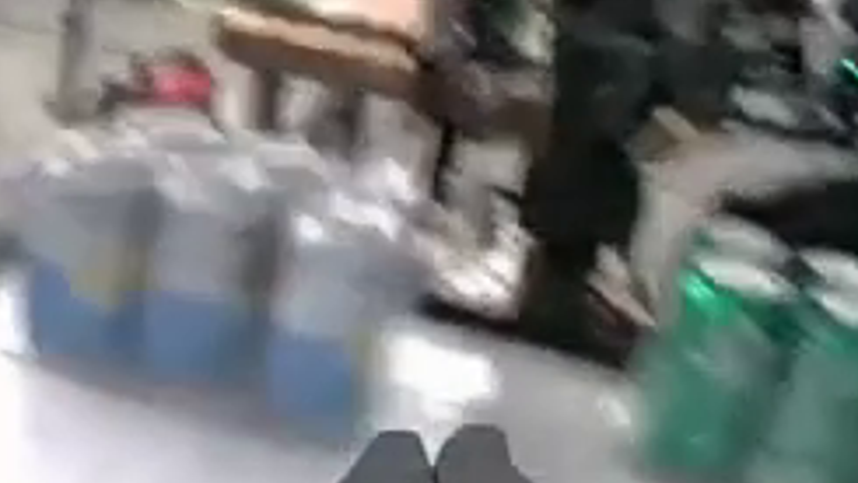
**Question:** Can the hand, opened 50 mm, get around the green soda can at (716, 358)? (yes/no)
**Answer:** No.

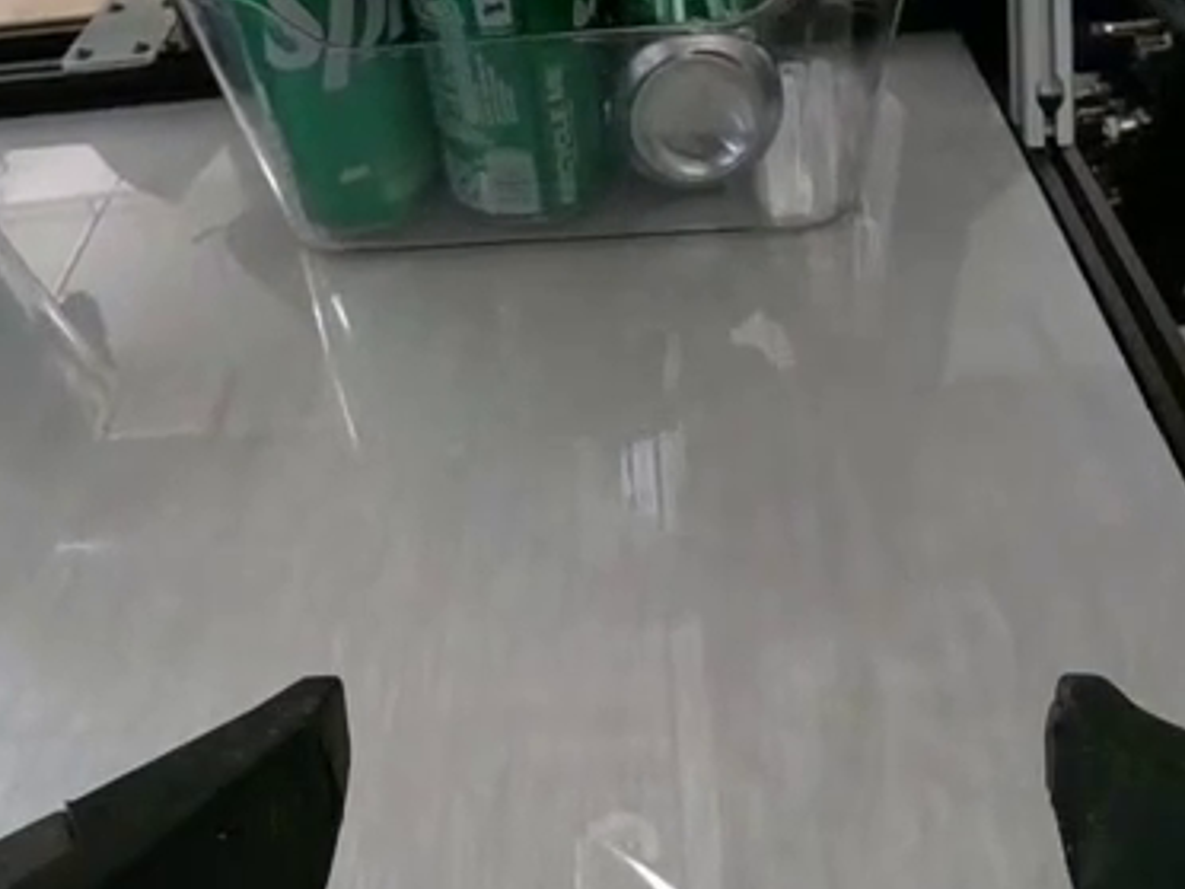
**Question:** Can the hand, opened 21 mm, get around the silver lid at (702, 103)? (yes/no)
**Answer:** No.

